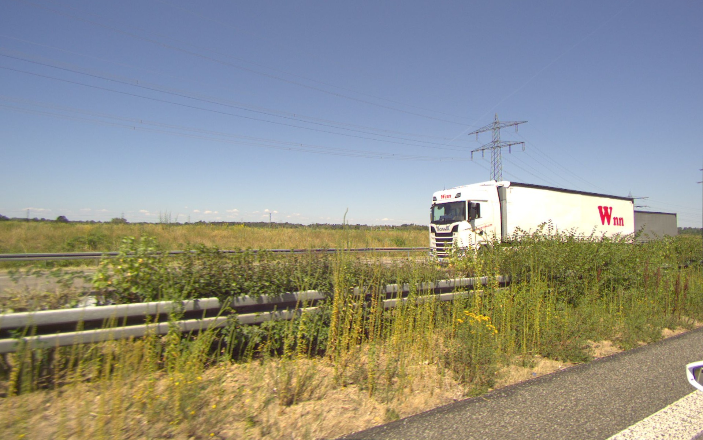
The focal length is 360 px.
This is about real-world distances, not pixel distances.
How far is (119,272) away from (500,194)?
1736 centimetres

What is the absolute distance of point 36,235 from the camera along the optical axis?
20137 millimetres

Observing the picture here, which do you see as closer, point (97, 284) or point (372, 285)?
point (97, 284)

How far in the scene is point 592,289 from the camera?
20.1 ft

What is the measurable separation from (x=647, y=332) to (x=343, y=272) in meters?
4.51

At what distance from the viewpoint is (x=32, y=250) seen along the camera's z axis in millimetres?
16682

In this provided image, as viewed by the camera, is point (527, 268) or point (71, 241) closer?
point (527, 268)

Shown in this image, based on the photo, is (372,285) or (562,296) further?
(562,296)

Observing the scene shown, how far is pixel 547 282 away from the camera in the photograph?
19.8 feet

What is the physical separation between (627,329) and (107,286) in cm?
630

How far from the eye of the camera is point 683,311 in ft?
21.1

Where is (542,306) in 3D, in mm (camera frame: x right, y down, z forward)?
(2598, 1117, 4988)

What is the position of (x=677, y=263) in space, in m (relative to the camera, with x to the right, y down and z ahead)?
(7.57, 0.93, 8.45)

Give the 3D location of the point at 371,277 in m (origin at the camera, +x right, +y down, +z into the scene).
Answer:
(0.21, 0.64, 4.38)

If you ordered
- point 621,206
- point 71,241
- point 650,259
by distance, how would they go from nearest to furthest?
point 650,259
point 71,241
point 621,206

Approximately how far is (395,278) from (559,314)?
2.19 metres

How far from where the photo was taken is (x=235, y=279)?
377 centimetres

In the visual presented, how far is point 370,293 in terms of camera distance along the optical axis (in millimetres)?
4362

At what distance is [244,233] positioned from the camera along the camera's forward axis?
2598 cm

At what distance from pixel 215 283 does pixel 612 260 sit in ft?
22.9

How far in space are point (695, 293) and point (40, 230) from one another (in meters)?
27.6

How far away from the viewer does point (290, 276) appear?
3.88m

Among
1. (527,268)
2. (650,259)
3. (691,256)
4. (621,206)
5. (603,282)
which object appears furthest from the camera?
(621,206)
